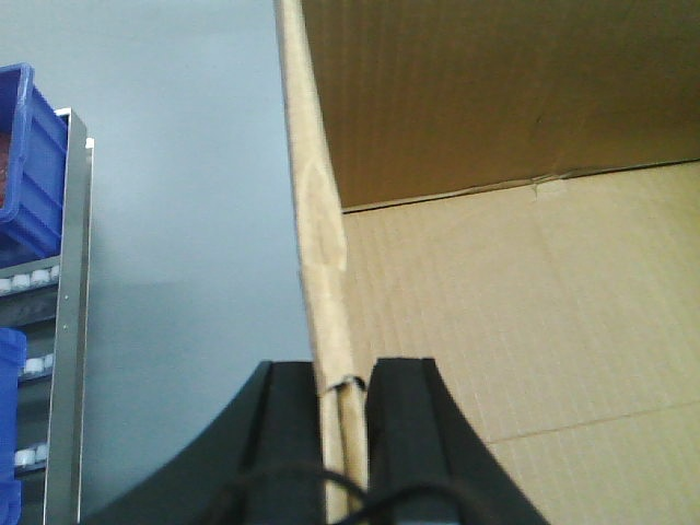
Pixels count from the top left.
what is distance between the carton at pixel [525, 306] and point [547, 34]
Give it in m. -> 0.146 metres or so.
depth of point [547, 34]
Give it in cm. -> Its depth is about 24.8 centimetres.
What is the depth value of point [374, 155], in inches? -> Approximately 11.9 inches.
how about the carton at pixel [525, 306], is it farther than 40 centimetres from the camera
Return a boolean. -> false
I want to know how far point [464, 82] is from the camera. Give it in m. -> It's roughly 0.260 metres from the lens.
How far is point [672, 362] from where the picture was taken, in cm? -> Close to 30.9 centimetres.
